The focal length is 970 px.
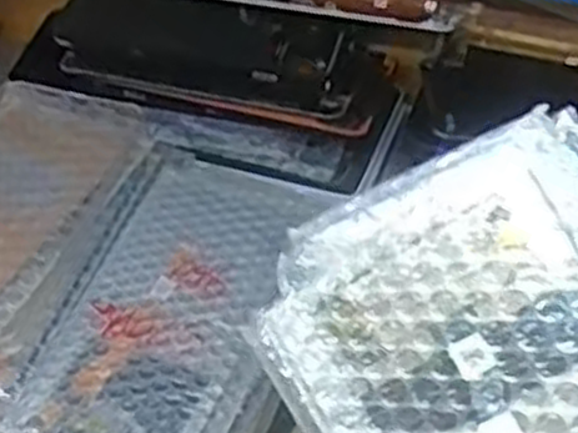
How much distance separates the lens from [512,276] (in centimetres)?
26.1

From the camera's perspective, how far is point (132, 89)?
0.512m

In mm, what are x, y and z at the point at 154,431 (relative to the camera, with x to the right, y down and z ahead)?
(-54, 85, 374)

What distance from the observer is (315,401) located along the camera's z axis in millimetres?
276

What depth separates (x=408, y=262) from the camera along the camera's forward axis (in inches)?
10.69

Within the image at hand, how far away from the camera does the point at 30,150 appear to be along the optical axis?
472 millimetres

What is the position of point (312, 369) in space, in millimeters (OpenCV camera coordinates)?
(7, 45, 279)

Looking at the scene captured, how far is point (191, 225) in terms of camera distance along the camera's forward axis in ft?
1.495

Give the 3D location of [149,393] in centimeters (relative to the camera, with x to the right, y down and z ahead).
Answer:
(-5.7, 7.2, 38.6)

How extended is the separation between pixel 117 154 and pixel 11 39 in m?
0.179

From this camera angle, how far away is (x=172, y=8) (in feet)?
1.834

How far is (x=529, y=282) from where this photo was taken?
25.9cm

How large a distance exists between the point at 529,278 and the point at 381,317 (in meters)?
0.042

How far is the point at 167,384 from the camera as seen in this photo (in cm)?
39.0
